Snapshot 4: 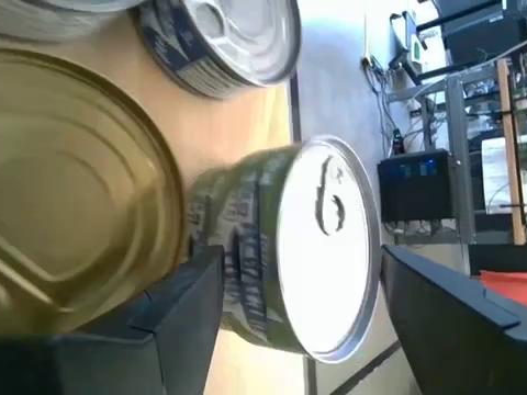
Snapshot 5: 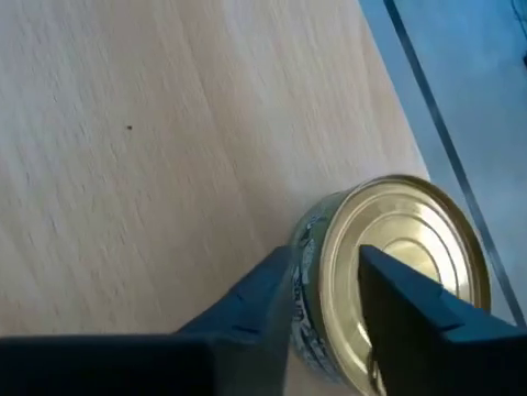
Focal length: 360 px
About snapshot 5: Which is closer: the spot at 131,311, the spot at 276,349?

The spot at 276,349.

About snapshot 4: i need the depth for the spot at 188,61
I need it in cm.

15.1 centimeters.

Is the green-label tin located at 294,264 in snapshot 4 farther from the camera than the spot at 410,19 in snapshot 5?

Nope.

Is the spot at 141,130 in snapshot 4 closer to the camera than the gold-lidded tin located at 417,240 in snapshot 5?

Yep.

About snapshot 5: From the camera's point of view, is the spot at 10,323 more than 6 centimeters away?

Yep.

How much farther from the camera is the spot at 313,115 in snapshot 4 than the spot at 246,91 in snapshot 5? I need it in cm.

181.3 centimeters.

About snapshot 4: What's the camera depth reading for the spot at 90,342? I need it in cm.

4.1 centimeters.

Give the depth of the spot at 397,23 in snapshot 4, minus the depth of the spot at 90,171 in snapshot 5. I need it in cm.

281.6 centimeters.

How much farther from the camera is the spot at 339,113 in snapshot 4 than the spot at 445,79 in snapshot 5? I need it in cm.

50.4 centimeters.

